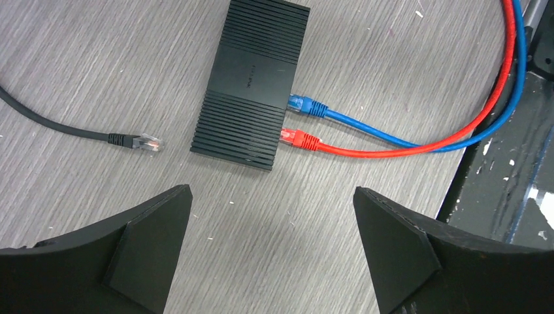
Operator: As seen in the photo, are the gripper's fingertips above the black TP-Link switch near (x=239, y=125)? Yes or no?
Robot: no
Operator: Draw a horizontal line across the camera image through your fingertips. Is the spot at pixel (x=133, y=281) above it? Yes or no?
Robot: no
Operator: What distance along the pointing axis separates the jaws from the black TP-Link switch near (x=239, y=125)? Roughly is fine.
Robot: 8 cm
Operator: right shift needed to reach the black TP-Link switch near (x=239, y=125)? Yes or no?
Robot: no
